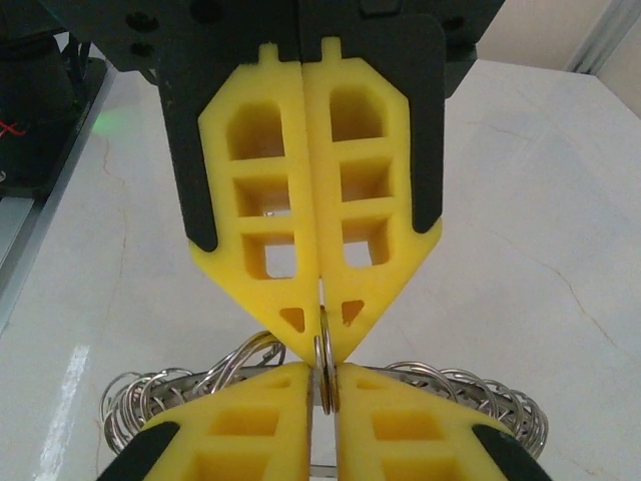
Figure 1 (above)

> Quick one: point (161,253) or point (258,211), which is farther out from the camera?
Point (161,253) is farther.
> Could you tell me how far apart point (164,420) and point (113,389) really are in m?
The distance is about 0.187m.
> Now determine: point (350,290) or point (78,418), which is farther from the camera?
The farther one is point (78,418).
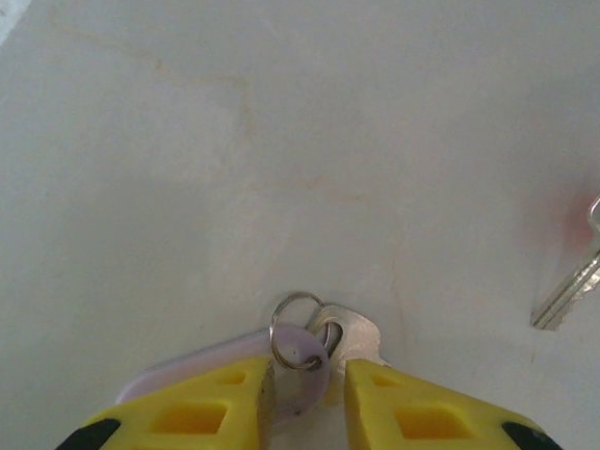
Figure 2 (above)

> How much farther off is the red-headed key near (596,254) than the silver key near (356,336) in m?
Roughly 0.028m.
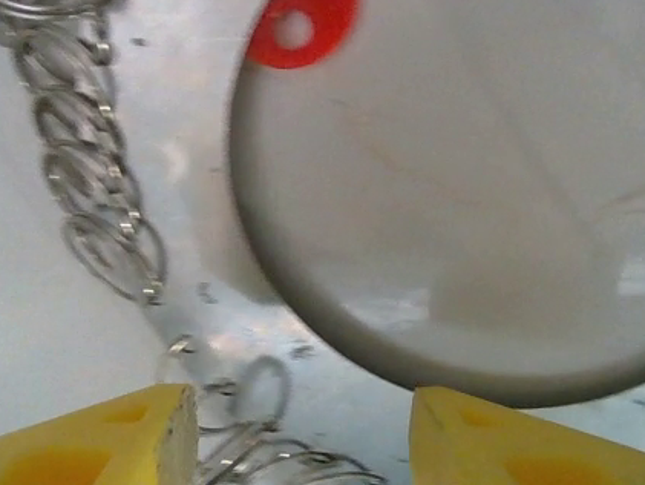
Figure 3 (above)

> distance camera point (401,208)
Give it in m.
0.103m or so.
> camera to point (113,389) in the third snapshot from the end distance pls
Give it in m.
Estimated at 0.220m.
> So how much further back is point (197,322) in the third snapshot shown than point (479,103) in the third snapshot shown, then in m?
0.029m.
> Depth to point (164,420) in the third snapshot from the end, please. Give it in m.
Depth: 0.065m.
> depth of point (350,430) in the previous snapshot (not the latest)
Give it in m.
The depth is 0.086m.
